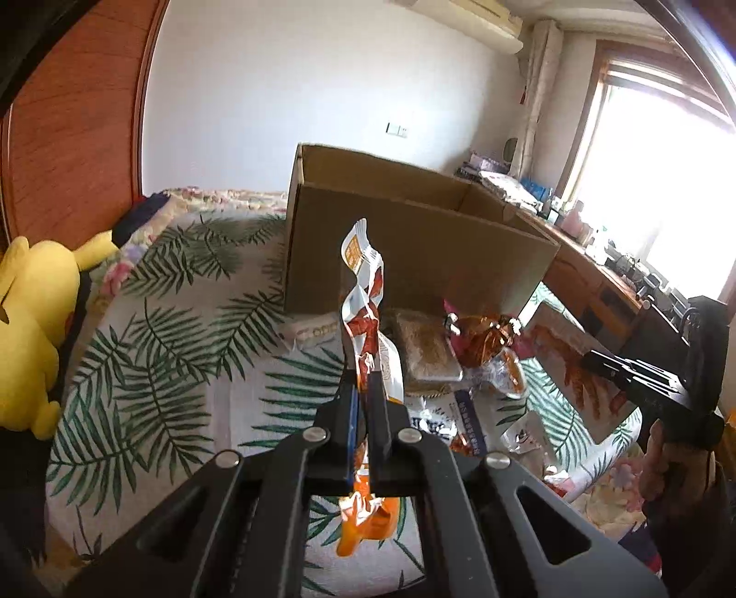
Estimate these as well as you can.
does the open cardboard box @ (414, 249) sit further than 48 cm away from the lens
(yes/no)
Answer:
no
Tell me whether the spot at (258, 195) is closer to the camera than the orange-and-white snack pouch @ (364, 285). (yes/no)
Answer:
no
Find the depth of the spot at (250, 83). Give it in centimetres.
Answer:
The depth is 132.4 cm.
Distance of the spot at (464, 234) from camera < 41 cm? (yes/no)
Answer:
yes
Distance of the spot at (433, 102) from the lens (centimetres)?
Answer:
It's 167.6 cm away.
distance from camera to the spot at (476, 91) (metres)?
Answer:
Roughly 1.633 m from the viewpoint.
